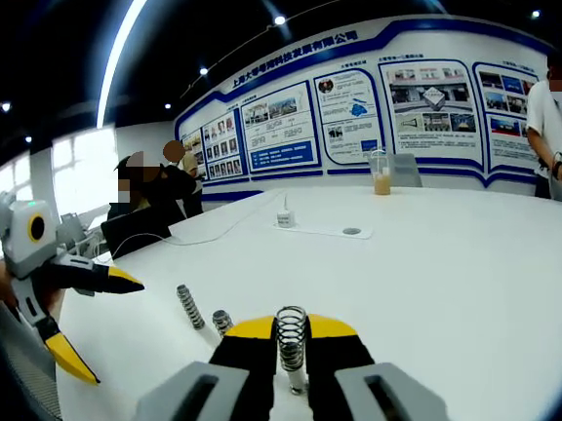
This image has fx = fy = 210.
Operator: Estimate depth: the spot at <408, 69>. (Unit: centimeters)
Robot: roughly 135.3 centimeters
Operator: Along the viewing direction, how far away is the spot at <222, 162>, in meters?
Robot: roughly 3.413 meters
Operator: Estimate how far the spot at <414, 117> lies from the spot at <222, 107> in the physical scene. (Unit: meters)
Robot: roughly 2.826 meters
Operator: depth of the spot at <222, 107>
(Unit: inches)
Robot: roughly 119.6 inches
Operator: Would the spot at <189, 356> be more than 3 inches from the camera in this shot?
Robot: yep
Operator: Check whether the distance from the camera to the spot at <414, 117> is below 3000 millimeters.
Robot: yep
